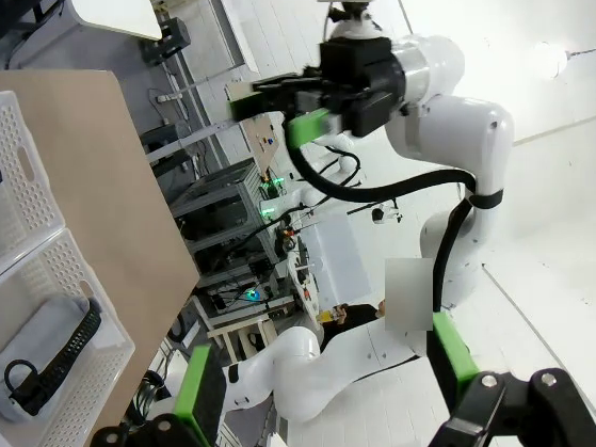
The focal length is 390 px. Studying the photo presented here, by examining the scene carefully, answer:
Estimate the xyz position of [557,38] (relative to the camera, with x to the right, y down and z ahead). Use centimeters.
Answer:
(300.4, -217.8, 344.0)

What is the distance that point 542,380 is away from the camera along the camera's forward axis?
8.8 centimetres

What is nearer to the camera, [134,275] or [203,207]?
[134,275]

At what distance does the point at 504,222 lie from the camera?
14.580ft

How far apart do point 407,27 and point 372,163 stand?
156.7 centimetres

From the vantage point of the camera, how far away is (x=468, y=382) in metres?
0.096

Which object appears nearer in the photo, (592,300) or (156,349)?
(156,349)

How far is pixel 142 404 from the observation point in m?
0.747

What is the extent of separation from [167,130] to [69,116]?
190.9 centimetres

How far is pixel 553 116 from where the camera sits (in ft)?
12.579

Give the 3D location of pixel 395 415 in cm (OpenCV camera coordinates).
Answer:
(82.6, 166.0, 299.6)

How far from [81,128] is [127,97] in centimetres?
226.2

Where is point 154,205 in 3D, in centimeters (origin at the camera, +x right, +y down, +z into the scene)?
(-35.1, -4.4, 90.2)

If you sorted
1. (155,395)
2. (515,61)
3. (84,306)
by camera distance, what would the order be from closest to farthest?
(84,306) → (155,395) → (515,61)

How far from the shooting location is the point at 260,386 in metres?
0.818

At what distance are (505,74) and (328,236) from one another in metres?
2.966

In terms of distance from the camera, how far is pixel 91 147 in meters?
0.699

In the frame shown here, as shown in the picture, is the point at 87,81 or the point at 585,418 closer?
the point at 585,418

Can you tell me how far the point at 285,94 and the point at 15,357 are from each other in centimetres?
45.8

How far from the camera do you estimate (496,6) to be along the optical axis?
133.92 inches

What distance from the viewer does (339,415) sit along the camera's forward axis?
326.7 centimetres

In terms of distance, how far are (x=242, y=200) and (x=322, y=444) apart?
2212mm

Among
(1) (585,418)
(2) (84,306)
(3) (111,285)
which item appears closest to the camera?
(1) (585,418)
